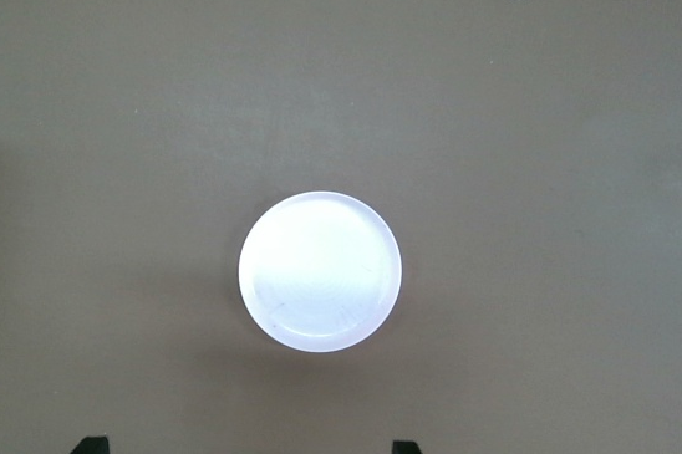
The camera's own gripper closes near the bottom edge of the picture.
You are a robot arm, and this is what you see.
Looking at the image, does the white plate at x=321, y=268 sit to the right of the end effector? Write 1 for yes and 0 for no.
Answer:
1
What is the up/down distance the TCP must travel in the tool frame to align with the white plate?
Answer:
24 mm up
How much reach is still needed along the approach axis to get level with the white plate?
Answer:
394 mm
